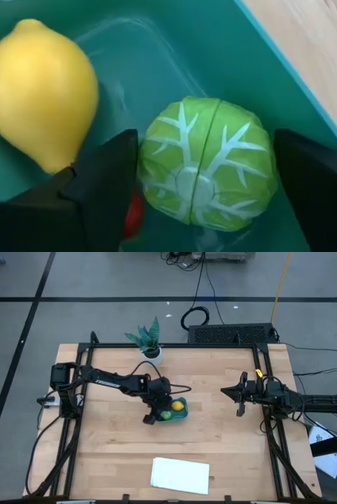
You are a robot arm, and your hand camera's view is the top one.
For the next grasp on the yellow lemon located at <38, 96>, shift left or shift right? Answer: left
